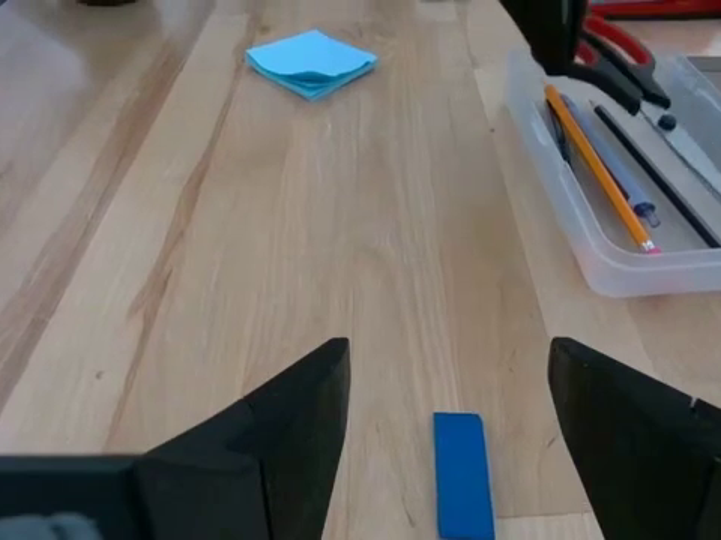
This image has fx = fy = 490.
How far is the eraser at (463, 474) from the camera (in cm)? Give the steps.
Actual span ≈ 2.0 cm
Opposite edges: (436, 476), (489, 474)
Apparent span = √((489 − 436)² + (476 − 474)²) = 53 px
Depth = focal length × actual span ÷ apparent span = 490 × 2.0 ÷ 53 = 18.5 cm
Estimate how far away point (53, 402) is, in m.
0.20
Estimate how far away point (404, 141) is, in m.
0.33
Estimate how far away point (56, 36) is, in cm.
40.1
